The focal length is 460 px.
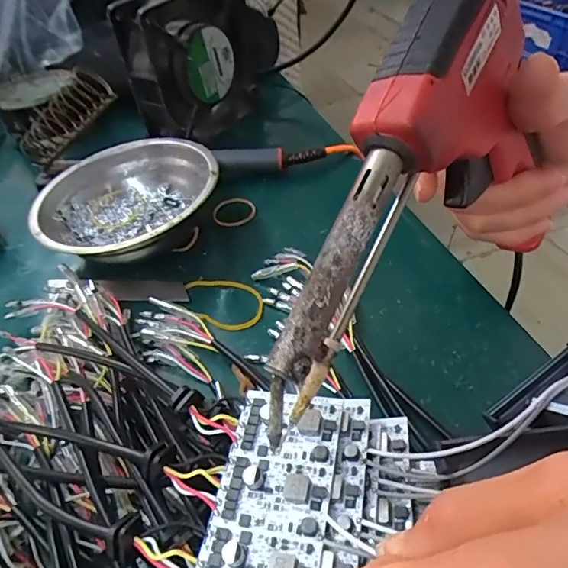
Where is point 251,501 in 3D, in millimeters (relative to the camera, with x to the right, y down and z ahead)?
(-11, 77, 162)

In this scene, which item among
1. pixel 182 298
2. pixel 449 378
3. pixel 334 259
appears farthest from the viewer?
pixel 182 298

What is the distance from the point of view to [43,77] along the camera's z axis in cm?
51.9

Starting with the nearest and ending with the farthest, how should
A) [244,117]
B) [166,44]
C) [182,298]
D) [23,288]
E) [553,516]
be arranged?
[553,516] < [182,298] < [23,288] < [166,44] < [244,117]

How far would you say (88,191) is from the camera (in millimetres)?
359

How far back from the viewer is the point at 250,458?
0.568 feet

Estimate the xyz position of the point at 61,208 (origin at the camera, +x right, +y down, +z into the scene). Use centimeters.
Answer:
(-16.6, -5.7, 34.4)

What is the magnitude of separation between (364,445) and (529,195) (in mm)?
145

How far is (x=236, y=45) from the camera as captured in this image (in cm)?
40.0

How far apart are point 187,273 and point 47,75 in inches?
14.25

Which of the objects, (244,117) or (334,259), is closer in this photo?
(334,259)

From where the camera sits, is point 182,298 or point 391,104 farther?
point 182,298

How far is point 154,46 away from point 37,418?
279 millimetres

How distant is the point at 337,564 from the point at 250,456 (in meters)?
0.047

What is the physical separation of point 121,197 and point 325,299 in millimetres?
274

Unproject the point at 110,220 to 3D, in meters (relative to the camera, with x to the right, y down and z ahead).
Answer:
(-0.133, -0.049, 0.353)

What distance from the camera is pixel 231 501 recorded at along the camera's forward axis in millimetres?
161

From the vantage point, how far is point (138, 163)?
0.367 m

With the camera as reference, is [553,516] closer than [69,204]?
Yes

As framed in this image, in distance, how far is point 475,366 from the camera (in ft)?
0.785

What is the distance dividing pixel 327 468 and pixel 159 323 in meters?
0.144

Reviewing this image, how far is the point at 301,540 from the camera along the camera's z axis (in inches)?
5.91

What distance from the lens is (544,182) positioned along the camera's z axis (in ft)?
0.718
